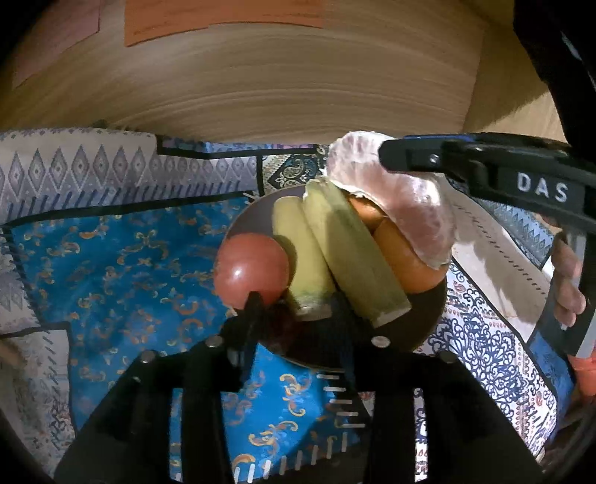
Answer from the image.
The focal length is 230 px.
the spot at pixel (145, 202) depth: 15.1 centimetres
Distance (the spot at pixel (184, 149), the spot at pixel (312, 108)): 15.2 centimetres
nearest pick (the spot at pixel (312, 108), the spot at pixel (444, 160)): the spot at pixel (444, 160)
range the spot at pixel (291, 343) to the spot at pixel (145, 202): 15.2 centimetres
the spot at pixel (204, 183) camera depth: 21.5 centimetres
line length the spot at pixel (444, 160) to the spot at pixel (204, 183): 20.9 centimetres
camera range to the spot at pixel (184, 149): 18.4 centimetres
